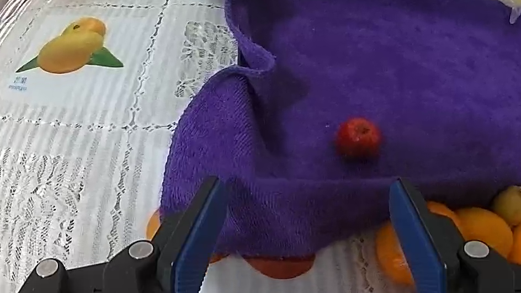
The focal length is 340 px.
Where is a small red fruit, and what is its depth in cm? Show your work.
Pixel: (357, 141)
Endpoints: (335, 138), (381, 138)
Apparent size = 381 − 335 = 46 px
Physical size ≈ 2.5 cm
Distance from the camera = focal length × physical size ÷ apparent size = 340 × 2.5 ÷ 46 = 18.5 cm
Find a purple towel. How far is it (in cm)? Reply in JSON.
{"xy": [458, 86], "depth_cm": 25.4}
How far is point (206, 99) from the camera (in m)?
0.155
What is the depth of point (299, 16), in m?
0.273
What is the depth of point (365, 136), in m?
0.179
